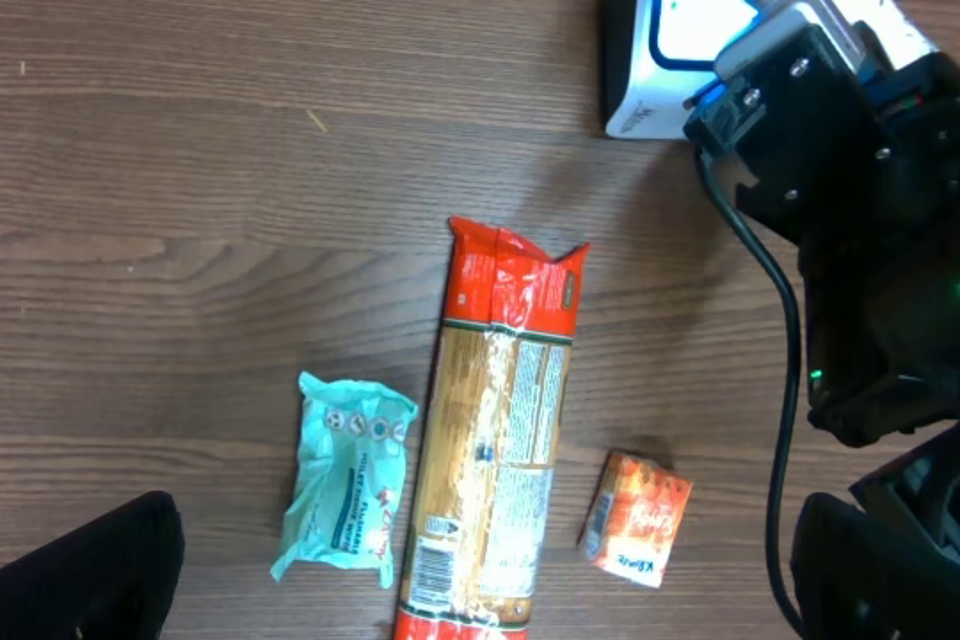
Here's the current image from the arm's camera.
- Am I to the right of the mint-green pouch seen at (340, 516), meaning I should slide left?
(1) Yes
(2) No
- 1
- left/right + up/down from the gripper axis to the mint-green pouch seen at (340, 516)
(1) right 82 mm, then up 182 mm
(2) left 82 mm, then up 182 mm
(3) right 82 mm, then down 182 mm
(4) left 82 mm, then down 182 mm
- 4
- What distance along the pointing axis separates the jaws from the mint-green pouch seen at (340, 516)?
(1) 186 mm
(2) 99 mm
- 1
